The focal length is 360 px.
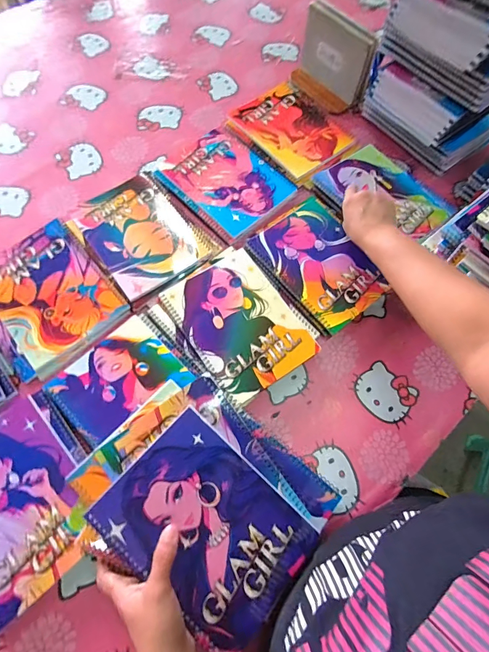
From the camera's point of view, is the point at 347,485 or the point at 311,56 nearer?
the point at 347,485

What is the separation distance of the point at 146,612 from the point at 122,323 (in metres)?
0.333

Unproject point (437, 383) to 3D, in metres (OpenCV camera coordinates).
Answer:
(0.276, 0.082, 0.496)

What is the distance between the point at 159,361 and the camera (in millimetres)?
488

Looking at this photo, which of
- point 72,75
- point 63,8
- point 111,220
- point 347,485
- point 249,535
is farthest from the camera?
point 63,8

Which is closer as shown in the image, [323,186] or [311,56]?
[323,186]

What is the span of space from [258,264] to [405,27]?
412 mm

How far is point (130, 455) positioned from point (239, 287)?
27.0 cm

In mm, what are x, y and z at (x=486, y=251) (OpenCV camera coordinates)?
(265, -81, 379)

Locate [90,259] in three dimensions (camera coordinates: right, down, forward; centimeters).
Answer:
(-23.0, -9.9, 54.8)

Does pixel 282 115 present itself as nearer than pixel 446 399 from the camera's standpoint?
No

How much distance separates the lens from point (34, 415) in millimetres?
461

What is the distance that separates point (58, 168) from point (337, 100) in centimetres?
54.1

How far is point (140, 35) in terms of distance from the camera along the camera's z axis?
0.801 meters

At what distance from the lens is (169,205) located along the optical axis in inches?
23.21

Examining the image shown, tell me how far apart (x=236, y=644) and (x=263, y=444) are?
7.33 inches

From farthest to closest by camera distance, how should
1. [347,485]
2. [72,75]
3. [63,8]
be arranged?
1. [63,8]
2. [72,75]
3. [347,485]

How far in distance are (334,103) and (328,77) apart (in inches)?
2.20

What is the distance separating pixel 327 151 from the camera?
25.09 inches

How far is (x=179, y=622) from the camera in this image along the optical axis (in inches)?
12.69

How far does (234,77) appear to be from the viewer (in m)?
0.741

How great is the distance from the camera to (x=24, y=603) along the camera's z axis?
38.3 cm

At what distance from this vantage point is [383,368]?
0.503 meters
